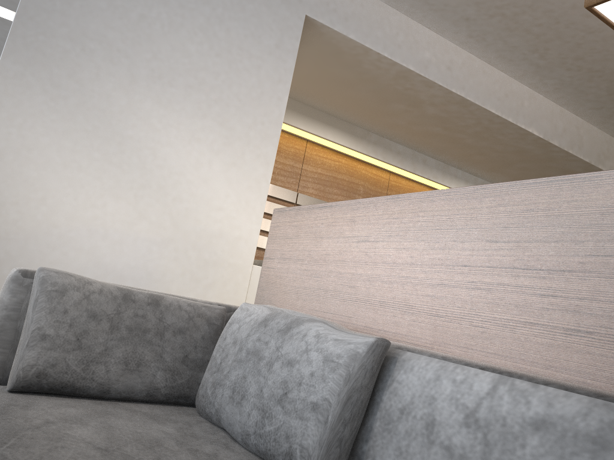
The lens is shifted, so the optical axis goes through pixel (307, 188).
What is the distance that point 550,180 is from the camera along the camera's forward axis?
3.49 ft

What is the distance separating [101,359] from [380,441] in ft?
2.47

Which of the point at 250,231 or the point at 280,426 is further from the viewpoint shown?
the point at 250,231

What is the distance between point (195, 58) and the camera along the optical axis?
2.50 m

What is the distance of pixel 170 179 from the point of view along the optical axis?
2379mm

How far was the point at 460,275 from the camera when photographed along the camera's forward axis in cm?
119

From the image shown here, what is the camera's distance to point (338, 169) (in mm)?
4469

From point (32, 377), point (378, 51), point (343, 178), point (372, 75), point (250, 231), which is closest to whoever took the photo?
point (32, 377)

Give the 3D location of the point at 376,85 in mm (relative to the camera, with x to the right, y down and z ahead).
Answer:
(463, -689, 3545)

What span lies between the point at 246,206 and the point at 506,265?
1634mm

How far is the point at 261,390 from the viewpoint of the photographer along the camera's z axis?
115cm

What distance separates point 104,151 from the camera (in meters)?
2.24

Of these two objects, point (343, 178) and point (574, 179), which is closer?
point (574, 179)

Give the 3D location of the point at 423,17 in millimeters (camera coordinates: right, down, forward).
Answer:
(710, -1045, 3243)

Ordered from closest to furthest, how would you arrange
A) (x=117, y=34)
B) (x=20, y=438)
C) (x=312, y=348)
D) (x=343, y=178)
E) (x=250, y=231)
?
1. (x=20, y=438)
2. (x=312, y=348)
3. (x=117, y=34)
4. (x=250, y=231)
5. (x=343, y=178)

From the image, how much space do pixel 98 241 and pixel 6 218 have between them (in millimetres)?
349

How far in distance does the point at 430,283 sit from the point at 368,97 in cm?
265

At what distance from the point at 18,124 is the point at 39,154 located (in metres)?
0.14

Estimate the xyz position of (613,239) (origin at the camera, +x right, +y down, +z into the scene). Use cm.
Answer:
(53, 9, 92)

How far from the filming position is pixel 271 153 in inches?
105

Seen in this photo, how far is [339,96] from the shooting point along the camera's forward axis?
3.84 metres

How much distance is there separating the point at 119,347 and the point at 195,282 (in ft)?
3.32

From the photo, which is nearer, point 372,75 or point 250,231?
point 250,231
